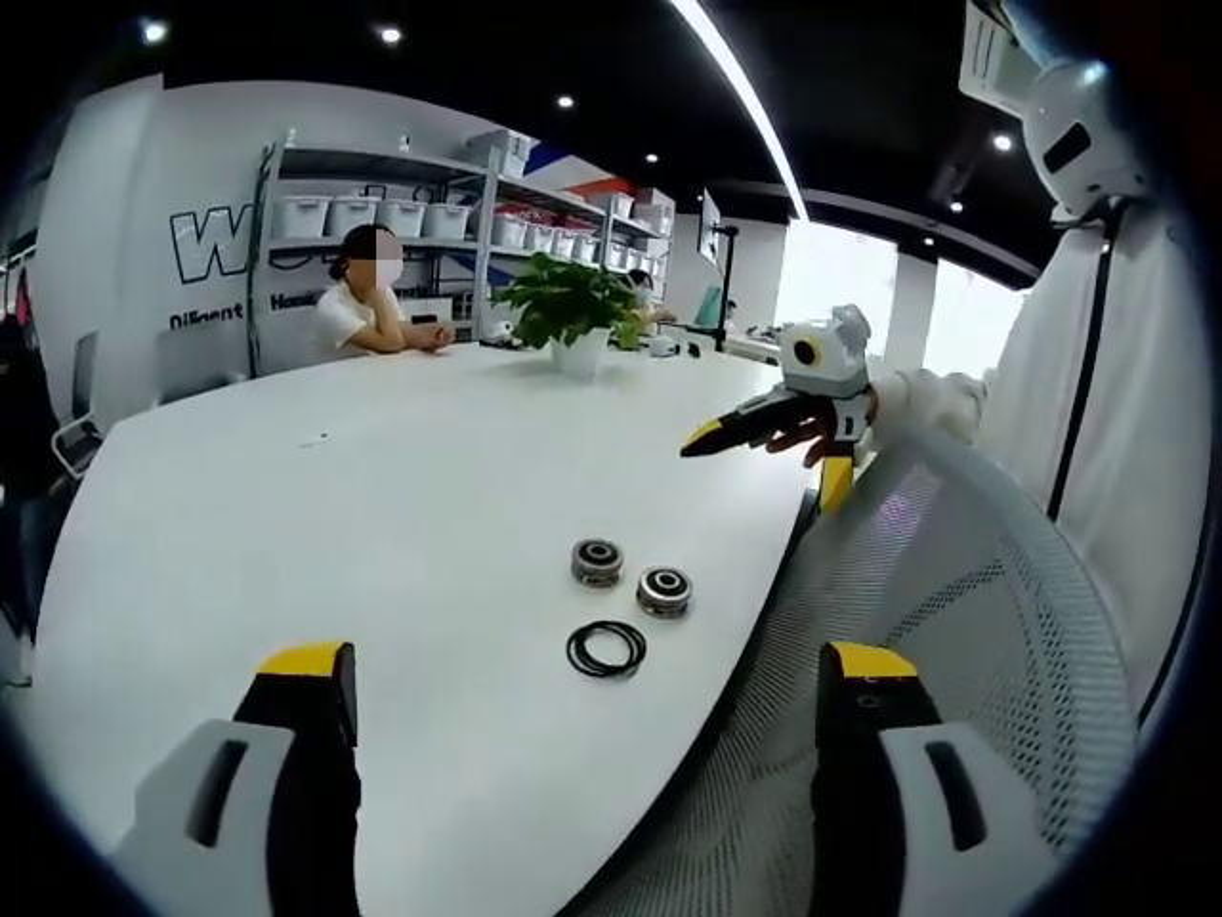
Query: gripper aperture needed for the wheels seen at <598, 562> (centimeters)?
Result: about 3.9 centimeters
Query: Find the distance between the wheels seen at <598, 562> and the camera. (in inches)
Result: about 12.3 inches
